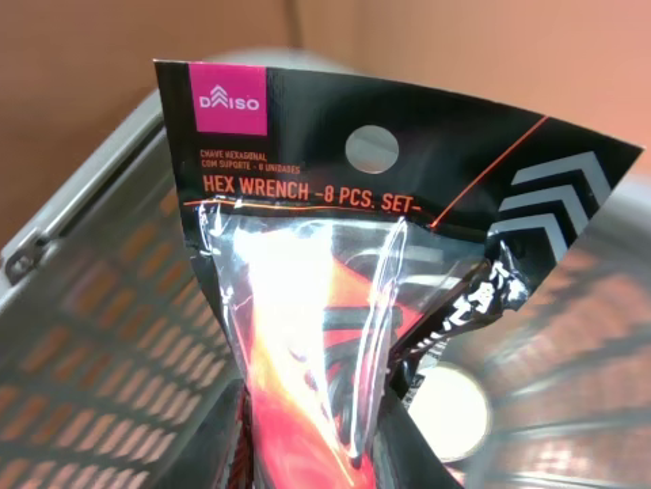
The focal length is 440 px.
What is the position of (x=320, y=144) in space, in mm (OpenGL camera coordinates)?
(-1, 22, -97)

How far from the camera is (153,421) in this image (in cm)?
33.8

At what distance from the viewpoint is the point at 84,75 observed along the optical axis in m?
0.294

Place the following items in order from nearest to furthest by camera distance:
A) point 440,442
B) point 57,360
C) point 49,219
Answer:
point 49,219 → point 57,360 → point 440,442

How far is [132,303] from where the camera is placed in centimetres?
26.6

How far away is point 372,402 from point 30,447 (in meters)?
0.258

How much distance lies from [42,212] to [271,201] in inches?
6.32

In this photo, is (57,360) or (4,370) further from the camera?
(57,360)

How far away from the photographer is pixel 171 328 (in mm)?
310

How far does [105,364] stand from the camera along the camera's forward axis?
10.54 inches

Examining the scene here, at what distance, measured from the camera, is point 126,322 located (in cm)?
26.8

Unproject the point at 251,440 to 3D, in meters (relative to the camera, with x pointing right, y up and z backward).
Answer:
(-0.014, -0.037, -0.082)

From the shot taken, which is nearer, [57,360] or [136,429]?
[57,360]

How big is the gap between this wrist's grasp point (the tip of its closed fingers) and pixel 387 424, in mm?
28

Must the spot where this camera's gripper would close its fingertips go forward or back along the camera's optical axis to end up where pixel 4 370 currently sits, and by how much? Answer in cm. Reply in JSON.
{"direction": "forward", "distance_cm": 11.5}

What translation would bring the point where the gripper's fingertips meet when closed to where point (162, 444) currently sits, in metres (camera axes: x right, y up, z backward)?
(-0.133, -0.134, -0.267)

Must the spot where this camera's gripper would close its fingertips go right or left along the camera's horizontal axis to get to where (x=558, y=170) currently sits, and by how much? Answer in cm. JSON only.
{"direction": "right", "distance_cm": 5.5}

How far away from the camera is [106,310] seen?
0.250 metres

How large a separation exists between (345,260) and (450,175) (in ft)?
0.100

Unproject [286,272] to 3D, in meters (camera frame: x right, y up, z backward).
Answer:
(-0.009, -0.006, -0.099)

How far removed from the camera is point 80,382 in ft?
0.840

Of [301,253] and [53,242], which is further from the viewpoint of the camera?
[53,242]

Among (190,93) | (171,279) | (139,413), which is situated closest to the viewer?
(190,93)

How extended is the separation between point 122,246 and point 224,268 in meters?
0.163

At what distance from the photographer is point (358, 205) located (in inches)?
4.04

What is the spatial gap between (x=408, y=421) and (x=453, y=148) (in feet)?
0.190

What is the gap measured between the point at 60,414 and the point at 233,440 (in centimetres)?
24.4
